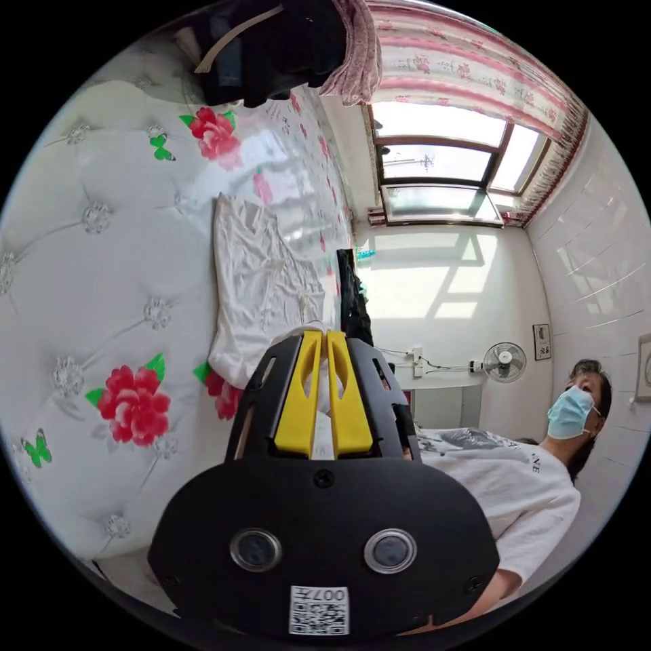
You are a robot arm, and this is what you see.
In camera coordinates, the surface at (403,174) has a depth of 1.7 m.
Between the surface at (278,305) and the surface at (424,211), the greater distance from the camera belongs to the surface at (424,211).
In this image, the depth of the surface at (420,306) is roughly 2.0 m.
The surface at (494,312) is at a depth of 1.7 m.
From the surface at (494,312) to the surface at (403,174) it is 2.0 m.
